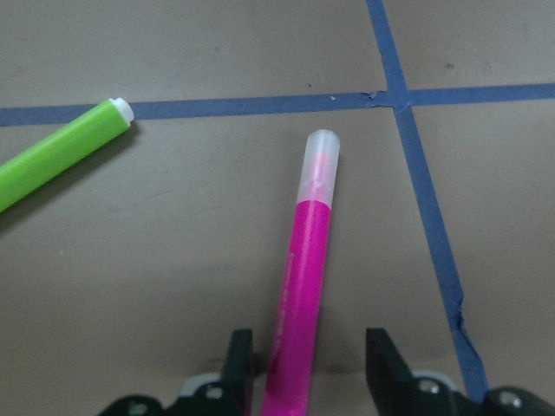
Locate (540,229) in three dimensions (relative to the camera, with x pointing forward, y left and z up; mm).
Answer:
(186, -121, -10)

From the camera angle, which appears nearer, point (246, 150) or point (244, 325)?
point (244, 325)

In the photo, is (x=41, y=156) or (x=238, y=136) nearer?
(x=41, y=156)

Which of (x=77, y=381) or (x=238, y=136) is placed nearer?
(x=77, y=381)

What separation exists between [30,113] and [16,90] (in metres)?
0.02

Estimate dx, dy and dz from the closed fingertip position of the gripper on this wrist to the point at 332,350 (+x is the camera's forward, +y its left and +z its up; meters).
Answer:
(0.000, -0.009, 0.001)

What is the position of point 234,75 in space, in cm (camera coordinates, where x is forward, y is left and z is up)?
(20.8, 2.3, 6.8)

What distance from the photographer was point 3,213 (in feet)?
0.57

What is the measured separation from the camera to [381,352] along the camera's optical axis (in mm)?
137

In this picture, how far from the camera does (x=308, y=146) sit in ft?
0.61

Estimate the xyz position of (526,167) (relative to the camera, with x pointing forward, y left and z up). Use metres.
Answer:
(0.198, -0.122, 0.020)

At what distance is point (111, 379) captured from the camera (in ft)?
0.50

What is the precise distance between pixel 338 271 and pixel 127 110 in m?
0.12

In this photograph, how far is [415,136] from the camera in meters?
0.20

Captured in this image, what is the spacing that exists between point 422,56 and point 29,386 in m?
0.24

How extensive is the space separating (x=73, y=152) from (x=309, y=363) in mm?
132

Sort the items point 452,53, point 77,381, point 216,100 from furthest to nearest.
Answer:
point 452,53 → point 216,100 → point 77,381

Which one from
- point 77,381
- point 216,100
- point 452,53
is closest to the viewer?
point 77,381

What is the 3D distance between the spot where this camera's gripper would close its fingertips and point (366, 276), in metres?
0.04

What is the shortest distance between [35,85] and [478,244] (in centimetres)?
22.4

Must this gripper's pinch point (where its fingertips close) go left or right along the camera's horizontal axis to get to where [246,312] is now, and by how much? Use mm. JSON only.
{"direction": "left", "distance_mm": 25}

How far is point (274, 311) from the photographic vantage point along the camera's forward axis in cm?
16.5

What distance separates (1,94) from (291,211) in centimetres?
15.2

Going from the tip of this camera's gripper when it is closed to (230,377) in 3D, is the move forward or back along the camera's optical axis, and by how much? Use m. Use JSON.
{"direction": "back", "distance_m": 0.039}

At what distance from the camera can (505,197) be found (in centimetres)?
19.1

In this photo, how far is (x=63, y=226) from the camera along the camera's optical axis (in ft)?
0.56

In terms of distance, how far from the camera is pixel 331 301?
168 mm
